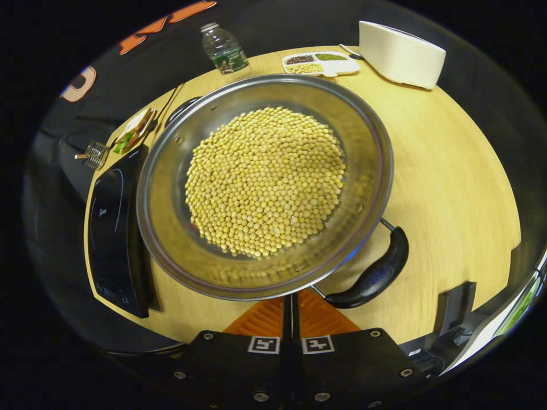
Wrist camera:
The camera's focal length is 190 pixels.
The real-world distance between the surface at (133, 202) and the surface at (306, 334) is approximately 31.0 cm.
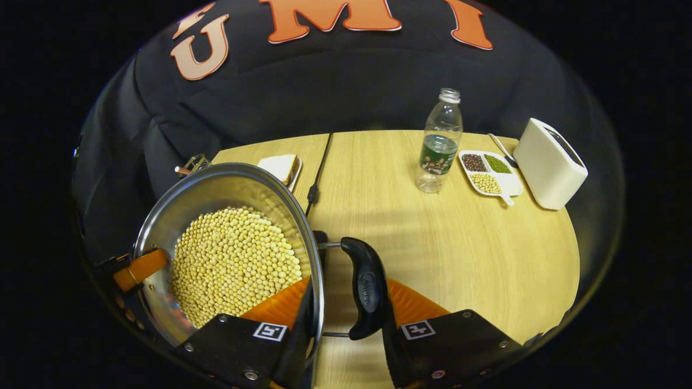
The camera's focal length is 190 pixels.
The real-world distance between the surface at (395, 312) and the surface at (241, 198) is approximately 21.1 cm.
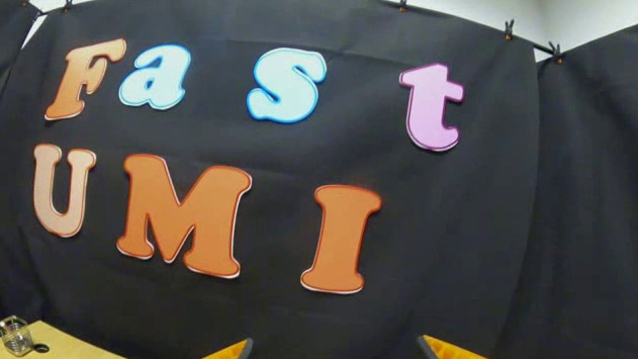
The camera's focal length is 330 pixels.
The real-world distance between the surface at (85, 163) and the surface at (221, 139) is approximately 38.7 cm.
